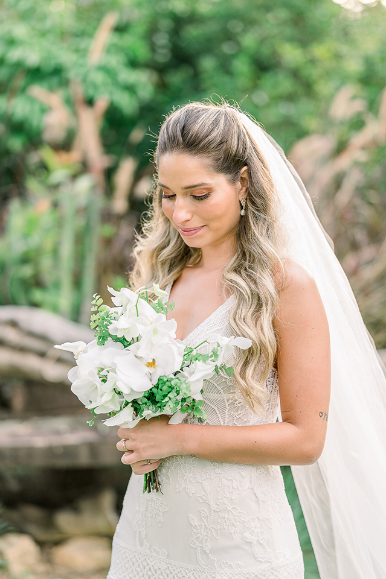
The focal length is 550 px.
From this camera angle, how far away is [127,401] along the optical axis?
153cm

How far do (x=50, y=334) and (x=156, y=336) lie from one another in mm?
3332

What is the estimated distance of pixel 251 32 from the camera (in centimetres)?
984

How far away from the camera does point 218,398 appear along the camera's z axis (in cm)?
174

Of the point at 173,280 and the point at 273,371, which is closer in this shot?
the point at 273,371

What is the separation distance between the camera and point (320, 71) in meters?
9.54

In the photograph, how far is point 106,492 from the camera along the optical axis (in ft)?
14.5

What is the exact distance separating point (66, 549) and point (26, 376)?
1.41 m

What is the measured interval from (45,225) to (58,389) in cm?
180

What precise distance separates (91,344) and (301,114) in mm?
8618

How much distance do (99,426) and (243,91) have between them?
722 centimetres

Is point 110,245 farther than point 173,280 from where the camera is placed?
Yes

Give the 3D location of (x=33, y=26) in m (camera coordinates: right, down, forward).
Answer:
(-2.44, -4.03, 8.45)

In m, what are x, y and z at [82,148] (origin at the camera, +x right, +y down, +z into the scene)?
(-1.23, -1.57, 6.12)

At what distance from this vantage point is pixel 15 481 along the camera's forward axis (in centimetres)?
443

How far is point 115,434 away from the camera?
164 inches

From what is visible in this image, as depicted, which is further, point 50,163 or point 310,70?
point 310,70

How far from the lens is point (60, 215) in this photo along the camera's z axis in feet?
19.4

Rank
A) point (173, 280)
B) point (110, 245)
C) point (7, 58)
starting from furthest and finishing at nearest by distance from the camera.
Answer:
1. point (7, 58)
2. point (110, 245)
3. point (173, 280)

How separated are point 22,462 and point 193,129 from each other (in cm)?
319

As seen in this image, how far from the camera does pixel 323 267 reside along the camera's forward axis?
74.9 inches

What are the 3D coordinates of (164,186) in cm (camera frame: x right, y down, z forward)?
(-9, -34, 179)

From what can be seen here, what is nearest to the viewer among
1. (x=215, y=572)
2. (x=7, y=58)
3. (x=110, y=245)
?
(x=215, y=572)
